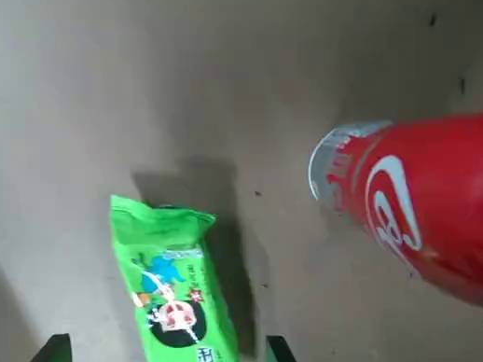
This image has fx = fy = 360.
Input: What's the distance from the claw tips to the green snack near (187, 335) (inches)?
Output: 1.6
